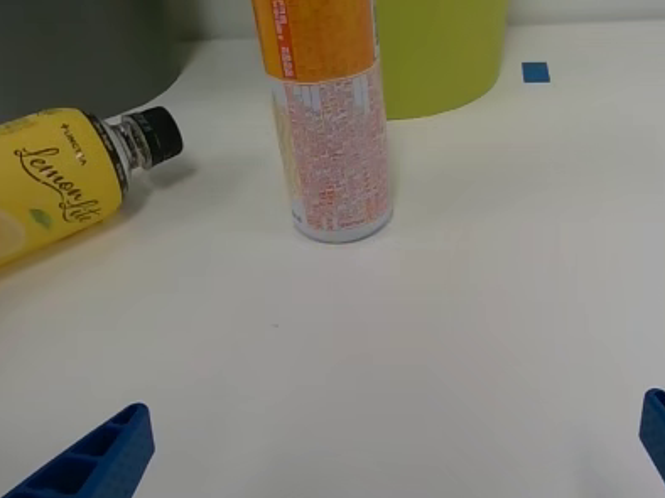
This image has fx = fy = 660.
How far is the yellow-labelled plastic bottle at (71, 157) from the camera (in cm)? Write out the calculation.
True size ≈ 6.1 cm
Opposite edges: (53, 110), (96, 223)
Size in pixels = √((96 − 53)² + (223 − 110)²) = 121 px
Depth = focal length × true size ÷ size in pixels = 660 × 6.1 ÷ 121 = 33.3 cm
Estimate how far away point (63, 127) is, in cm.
32.6
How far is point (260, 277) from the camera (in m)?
0.32
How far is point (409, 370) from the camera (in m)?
0.26
